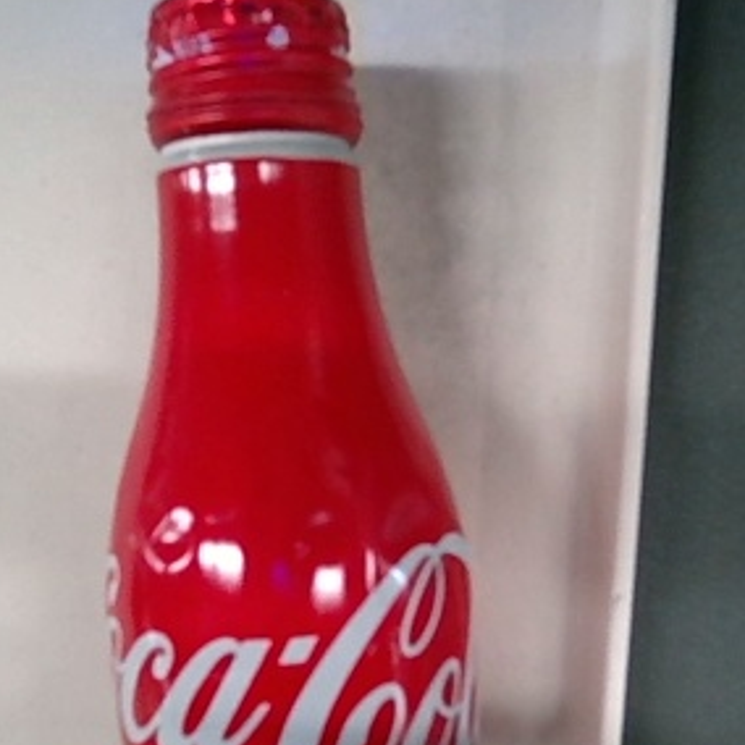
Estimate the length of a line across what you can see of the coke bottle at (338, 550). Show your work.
Physical size ≈ 4.6 cm
Edge pixels: (117, 562), (465, 544)
Size in the image = √((465 - 117)² + (562 - 544)²) = 348 px
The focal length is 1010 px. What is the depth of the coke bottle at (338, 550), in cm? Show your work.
Distance from the camera = focal length × physical size / size in the image = 1010 × 4.6 / 348 = 13.4 cm
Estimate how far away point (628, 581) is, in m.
0.174
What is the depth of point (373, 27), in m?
0.166
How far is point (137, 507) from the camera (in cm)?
13.1
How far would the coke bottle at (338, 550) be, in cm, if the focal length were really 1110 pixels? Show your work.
Distance from the camera = focal length × physical size / size in the image = 1110 × 4.6 / 348 = 14.7 cm
